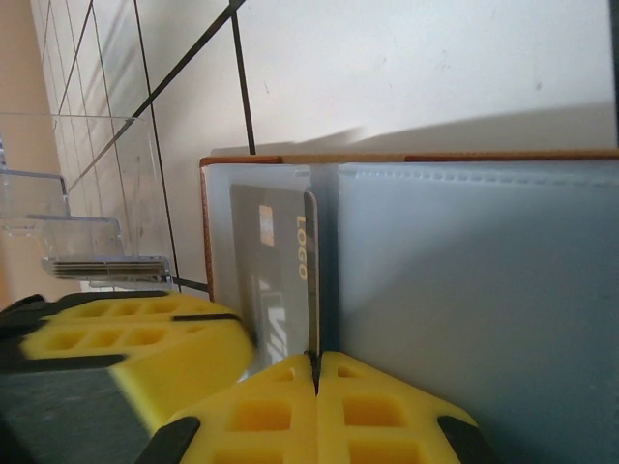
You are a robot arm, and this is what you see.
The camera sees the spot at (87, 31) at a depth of 30.0 centimeters.
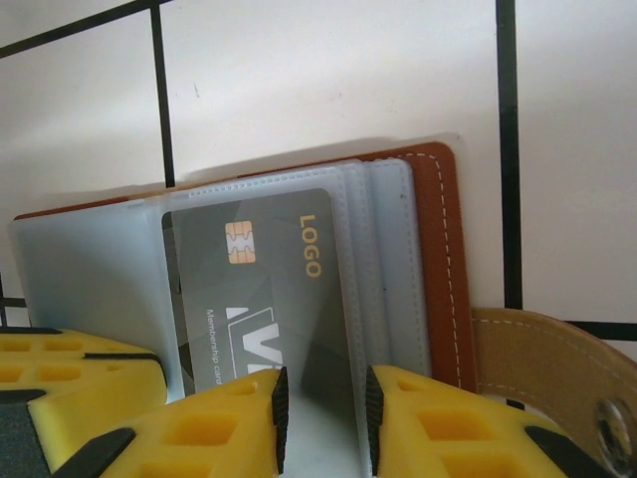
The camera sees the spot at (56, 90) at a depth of 14.3 centimeters.
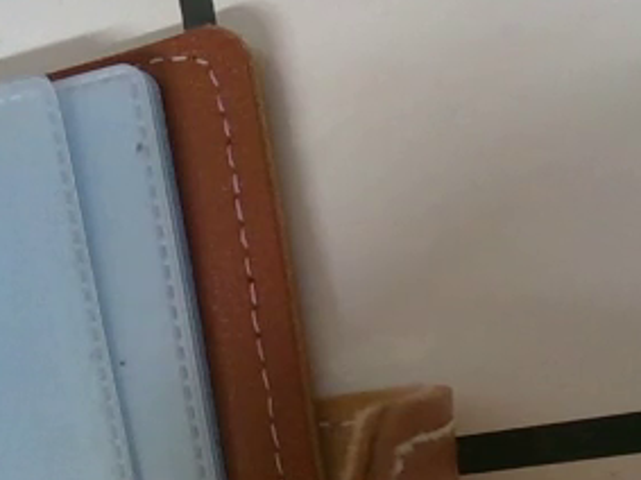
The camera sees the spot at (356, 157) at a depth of 9.5 centimeters.
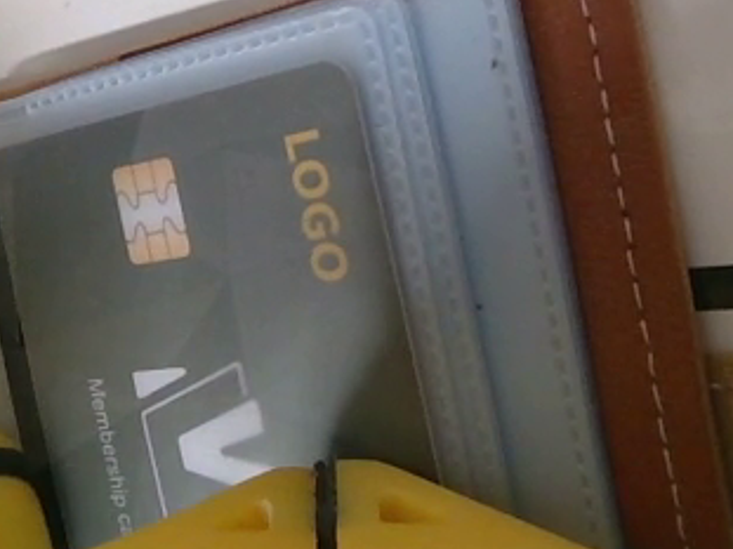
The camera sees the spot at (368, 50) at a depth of 8.7 centimeters.
